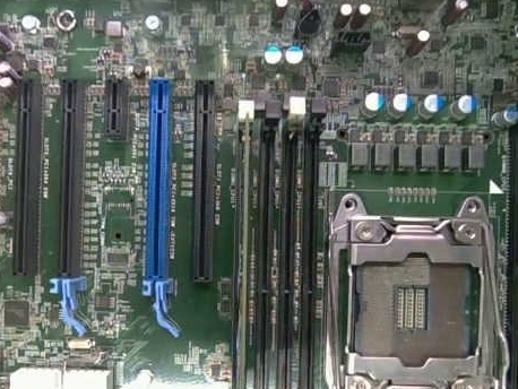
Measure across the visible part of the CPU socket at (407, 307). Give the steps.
Actual span ≈ 7.8 cm
Endpoints: (326, 306), (499, 309)
Span in pixels = √((499 − 326)² + (309 − 306)²) = 173 px
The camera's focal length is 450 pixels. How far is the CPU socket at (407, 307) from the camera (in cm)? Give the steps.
Depth = focal length × actual span ÷ span in pixels = 450 × 7.8 ÷ 173 = 20.3 cm
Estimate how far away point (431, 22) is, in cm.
20.4
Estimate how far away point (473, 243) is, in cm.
19.7
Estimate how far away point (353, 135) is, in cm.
20.4
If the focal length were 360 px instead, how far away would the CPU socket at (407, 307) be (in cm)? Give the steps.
Depth = focal length × actual span ÷ span in pixels = 360 × 7.8 ÷ 173 = 16.2 cm
